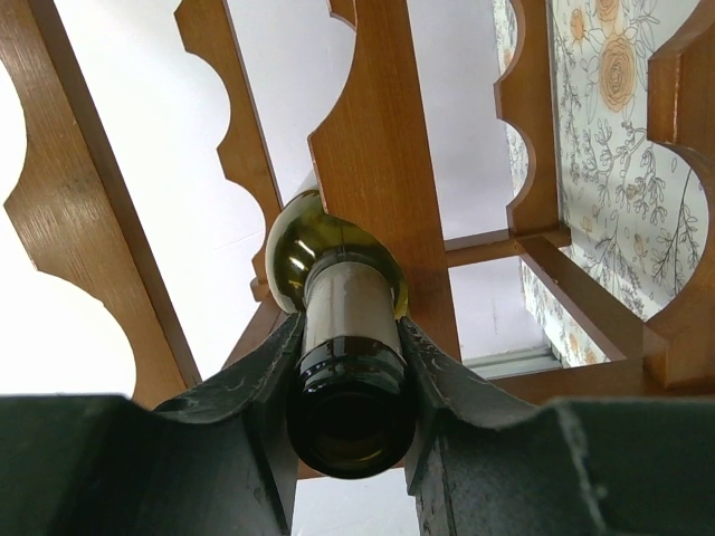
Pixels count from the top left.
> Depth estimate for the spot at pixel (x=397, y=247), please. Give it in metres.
0.147m
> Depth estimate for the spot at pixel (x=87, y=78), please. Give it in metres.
0.480m
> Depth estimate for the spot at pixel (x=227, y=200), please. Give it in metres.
0.512m
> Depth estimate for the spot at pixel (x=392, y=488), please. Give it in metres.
0.422m
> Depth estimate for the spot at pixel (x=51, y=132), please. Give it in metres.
0.139m
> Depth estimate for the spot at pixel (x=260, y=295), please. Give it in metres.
0.370m
